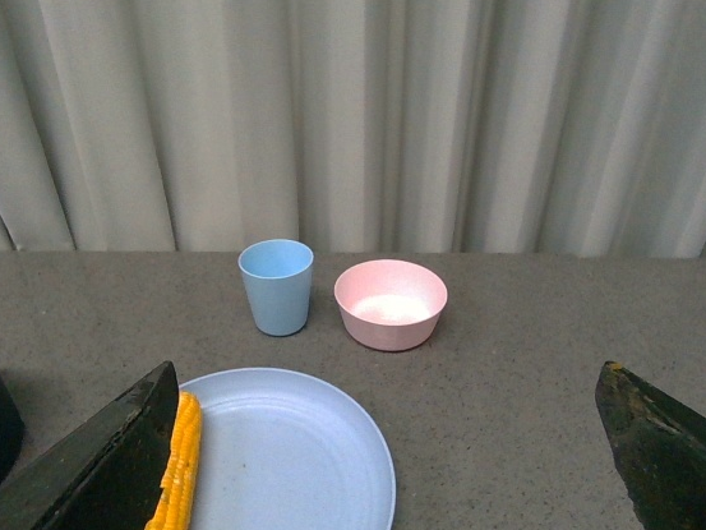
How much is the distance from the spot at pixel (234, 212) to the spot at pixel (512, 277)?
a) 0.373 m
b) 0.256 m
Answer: a)
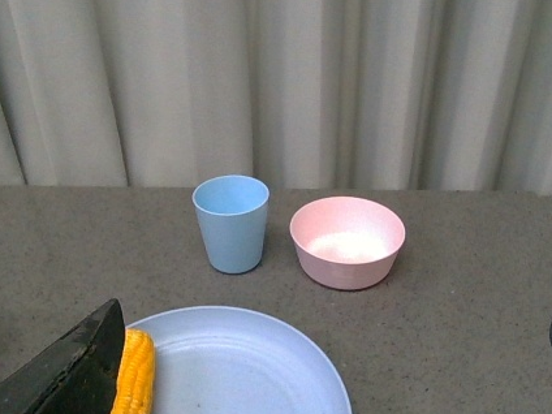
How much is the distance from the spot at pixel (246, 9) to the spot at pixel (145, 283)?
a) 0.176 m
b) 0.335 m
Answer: b)
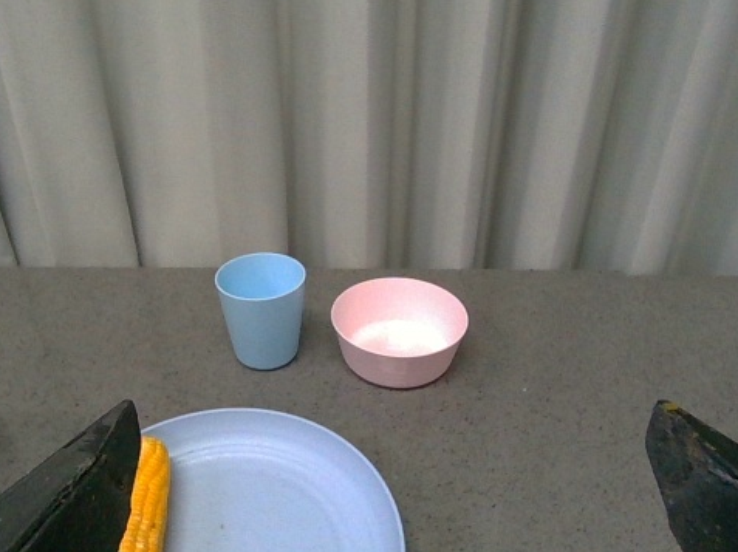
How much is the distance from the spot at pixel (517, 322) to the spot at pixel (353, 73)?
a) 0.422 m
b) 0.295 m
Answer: b)
